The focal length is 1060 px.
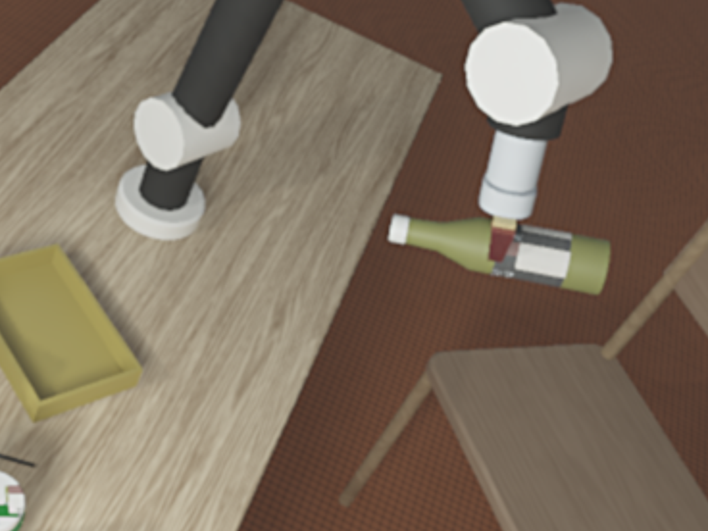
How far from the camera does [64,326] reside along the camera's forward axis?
1358 millimetres

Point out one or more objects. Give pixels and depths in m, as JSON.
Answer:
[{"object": "bottle", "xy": [522, 254], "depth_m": 1.184}]

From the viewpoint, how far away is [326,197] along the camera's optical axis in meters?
1.754

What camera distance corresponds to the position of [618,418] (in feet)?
6.554

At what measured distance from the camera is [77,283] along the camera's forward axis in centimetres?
138.1

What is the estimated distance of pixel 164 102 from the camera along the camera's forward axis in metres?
1.405

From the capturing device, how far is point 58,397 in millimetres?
1241

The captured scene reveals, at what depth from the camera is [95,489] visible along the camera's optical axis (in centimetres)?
121.7

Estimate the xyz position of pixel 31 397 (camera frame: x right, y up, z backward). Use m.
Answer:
(-0.381, -0.157, -1.228)

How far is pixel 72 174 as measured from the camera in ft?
5.130
